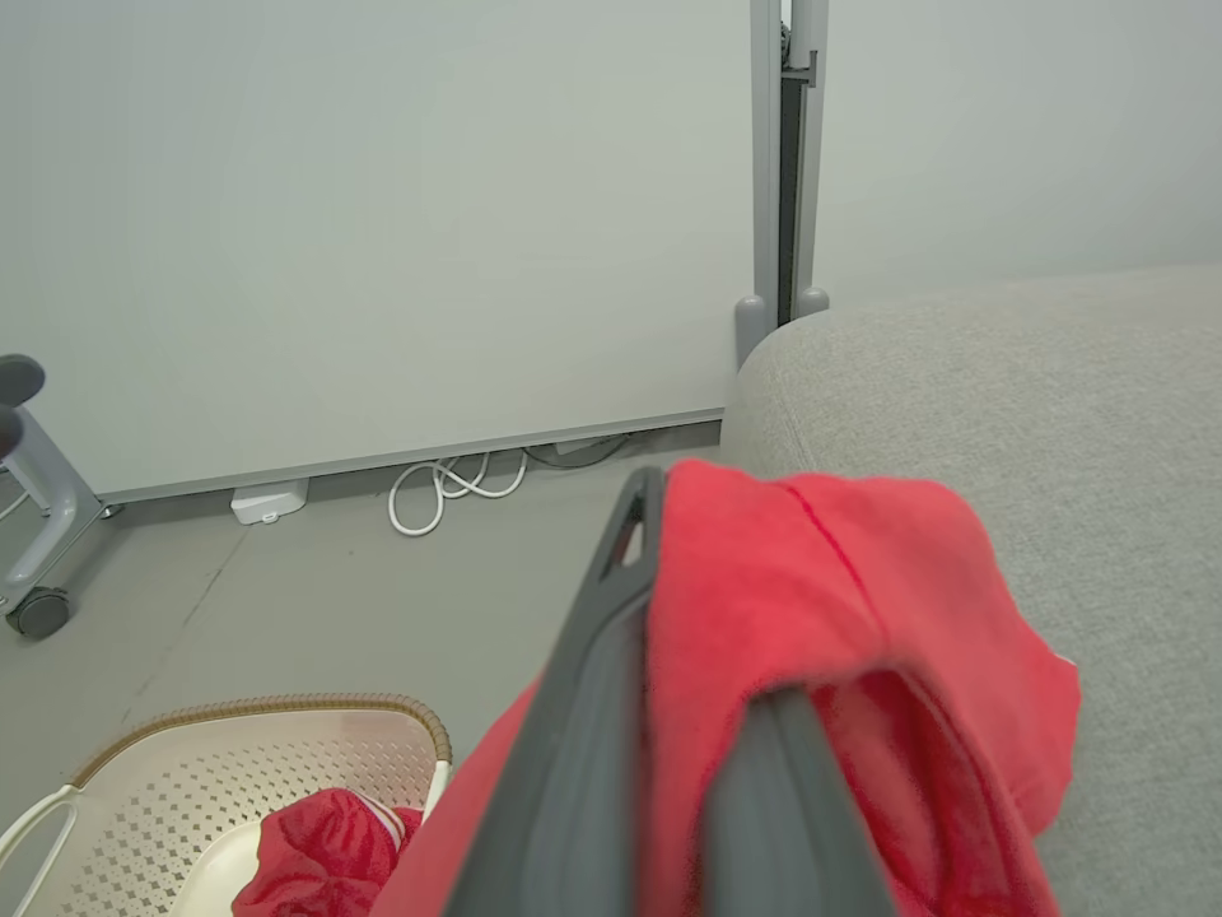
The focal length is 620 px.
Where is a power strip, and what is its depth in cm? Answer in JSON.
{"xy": [266, 501], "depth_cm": 88.9}
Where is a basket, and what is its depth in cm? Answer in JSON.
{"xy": [247, 706], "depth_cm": 47.0}
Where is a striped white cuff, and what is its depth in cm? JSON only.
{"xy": [383, 815], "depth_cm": 48.9}
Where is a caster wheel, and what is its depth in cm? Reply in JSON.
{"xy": [38, 613], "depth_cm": 73.9}
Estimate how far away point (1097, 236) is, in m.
0.775
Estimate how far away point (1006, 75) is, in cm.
65.0
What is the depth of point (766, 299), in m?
0.790
